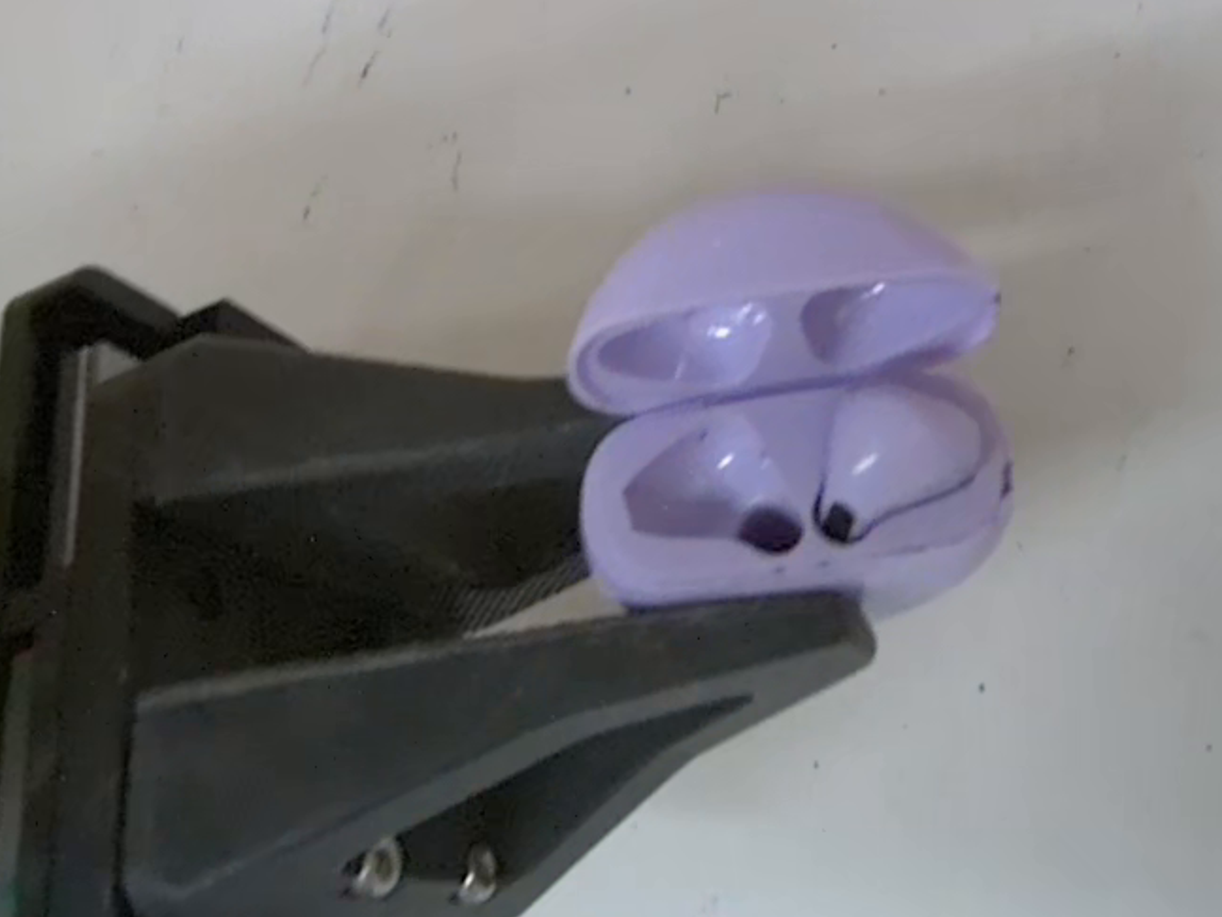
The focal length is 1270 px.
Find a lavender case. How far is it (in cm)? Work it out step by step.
Position in the image: (804, 463)
Edges: (585, 403), (985, 403)
Span in pixels = 985 - 585 = 400 px
True span: about 4.4 cm
Depth = focal length * true span / span in pixels = 1270 * 4.4 / 400 = 14.0 cm
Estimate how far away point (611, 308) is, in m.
0.135
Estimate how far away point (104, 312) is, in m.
0.174
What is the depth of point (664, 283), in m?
0.134
